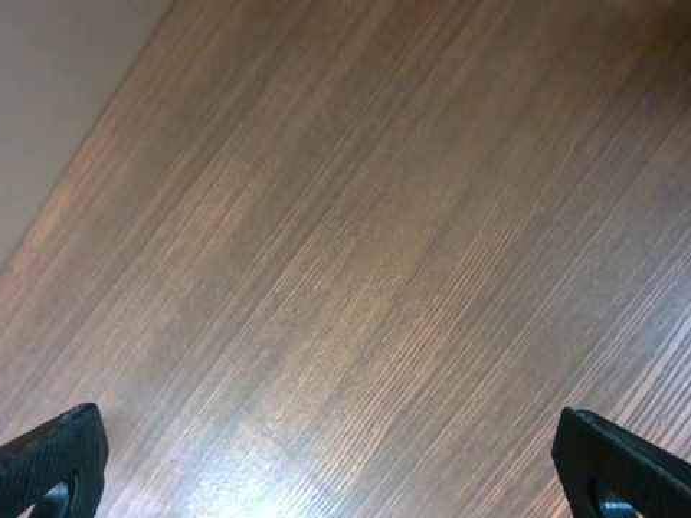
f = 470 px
Along the viewing direction, how far away is the surface at [667, 416] (m)?
0.311 meters.
depth from camera for the surface at [124, 305]
Use m.
0.417 meters.
Compute the depth of the surface at [369, 151] in camera coordinates. Use m.
0.386 meters.
Roughly how far is the surface at [369, 151] from the surface at [94, 445] in the actual scene (m)?
0.329 meters.
Depth to the surface at [94, 445], please. Use m.
0.089 meters.
Which has more distance from the camera: the surface at [89, 194] or the surface at [654, 176]?
The surface at [89, 194].
Between the surface at [89, 194] and the surface at [628, 138], what's the distance (m)?
0.464 meters.
Give me the depth of the surface at [628, 138]. Use m.
0.341 meters.
